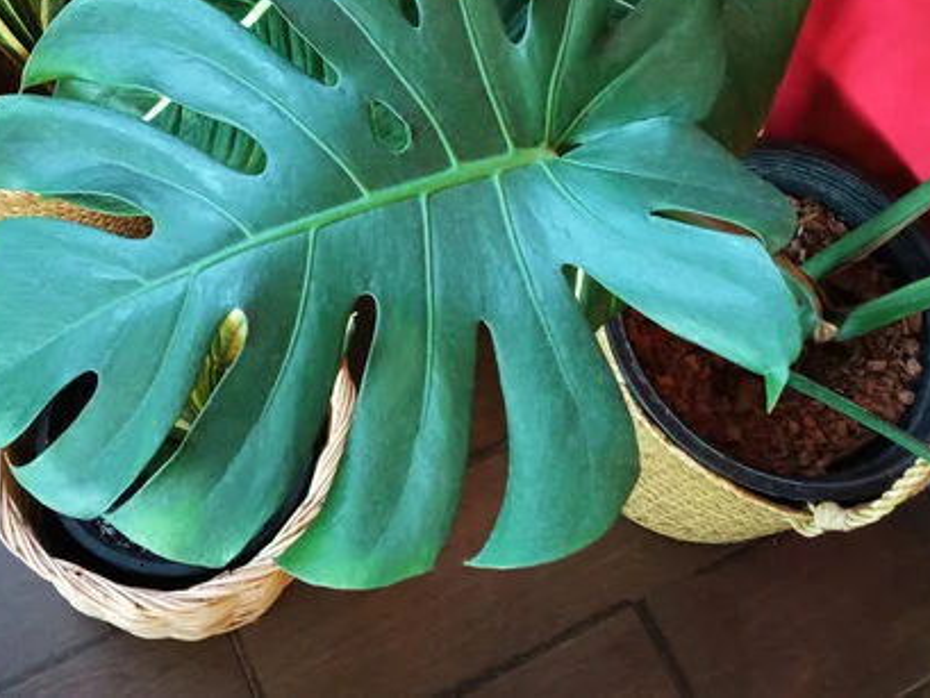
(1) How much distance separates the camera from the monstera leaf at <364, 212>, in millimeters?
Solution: 779 mm
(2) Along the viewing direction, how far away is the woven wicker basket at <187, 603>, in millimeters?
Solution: 1053 mm
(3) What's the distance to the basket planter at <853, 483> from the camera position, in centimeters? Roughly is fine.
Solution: 105 cm
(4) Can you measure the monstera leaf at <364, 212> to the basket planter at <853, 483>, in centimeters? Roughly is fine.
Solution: 44 cm
